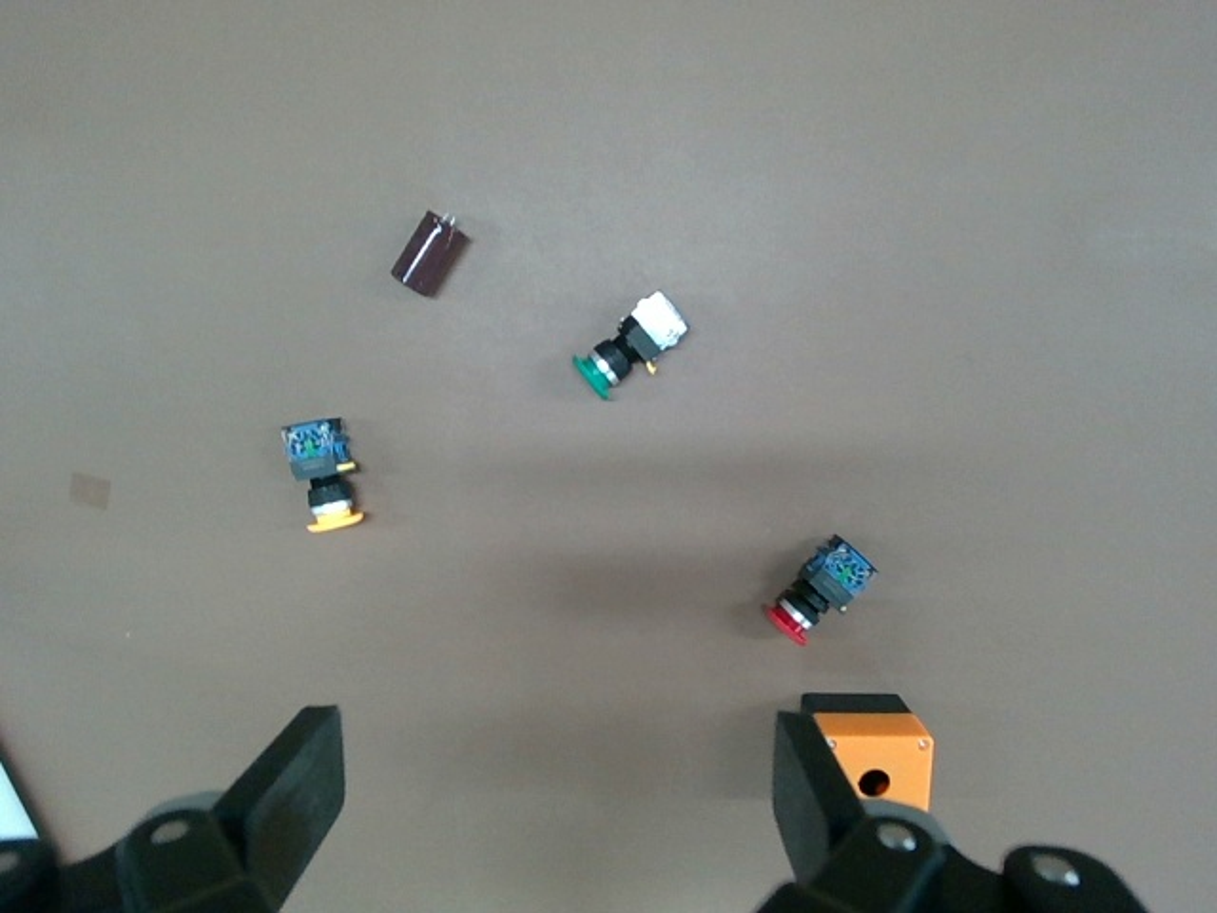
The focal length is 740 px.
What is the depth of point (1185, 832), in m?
0.57
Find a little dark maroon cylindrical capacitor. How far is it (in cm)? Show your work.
Pixel: (432, 248)
Edge pixels: (409, 288), (451, 218)
Apparent size = sqrt((451 - 409)^2 + (288 - 218)^2) = 82 px
True size: about 5.5 cm
Distance = focal length * true size / apparent size = 740 * 5.5 / 82 = 49.6 cm
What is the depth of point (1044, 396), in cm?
52.1
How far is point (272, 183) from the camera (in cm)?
51.3
